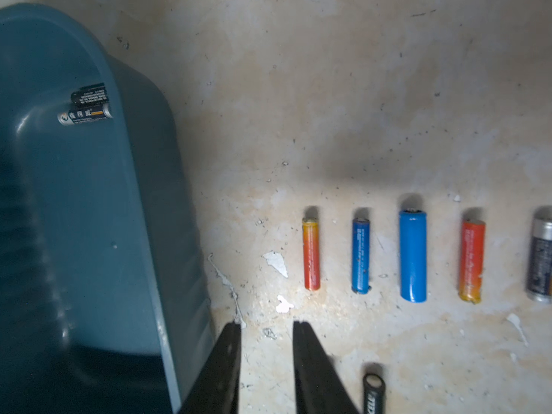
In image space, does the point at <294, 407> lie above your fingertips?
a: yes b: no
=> b
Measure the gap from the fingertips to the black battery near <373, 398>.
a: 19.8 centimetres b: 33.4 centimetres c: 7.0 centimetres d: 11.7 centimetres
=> d
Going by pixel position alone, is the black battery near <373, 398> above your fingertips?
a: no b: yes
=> a
